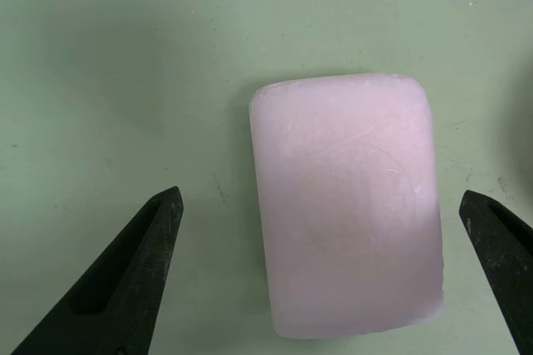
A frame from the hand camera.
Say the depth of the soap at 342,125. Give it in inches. About 4.7 inches.
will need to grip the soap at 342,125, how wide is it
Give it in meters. About 0.058 meters.
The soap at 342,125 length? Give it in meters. About 0.085 meters.
